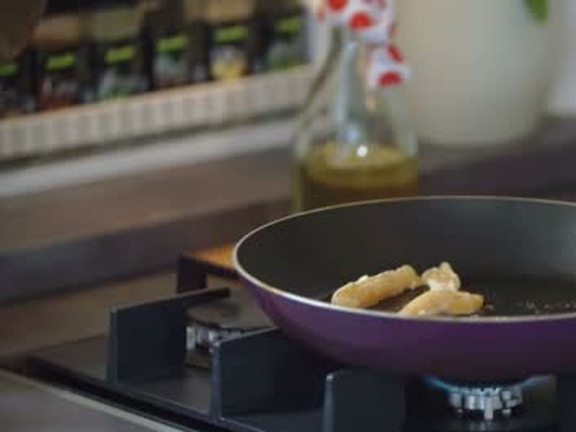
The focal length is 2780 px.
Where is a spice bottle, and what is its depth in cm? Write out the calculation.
Location: (61, 61)
Edges: (61, 10), (61, 106)
Apparent size = 106 − 10 = 96 px
Physical size ≈ 7.7 cm
Distance from the camera = focal length × physical size / apparent size = 2780 × 7.7 / 96 = 223.0 cm
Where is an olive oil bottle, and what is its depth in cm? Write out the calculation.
Location: (353, 132)
Edges: (351, 201), (354, 30)
Apparent size = √((354 − 351)² + (201 − 30)²) = 171 px
Physical size ≈ 13.1 cm
Distance from the camera = focal length × physical size / apparent size = 2780 × 13.1 / 171 = 213.0 cm
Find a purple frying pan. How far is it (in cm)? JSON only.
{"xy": [518, 273], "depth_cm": 185.2}
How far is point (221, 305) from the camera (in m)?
1.849
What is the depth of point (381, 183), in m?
2.107
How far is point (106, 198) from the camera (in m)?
2.243
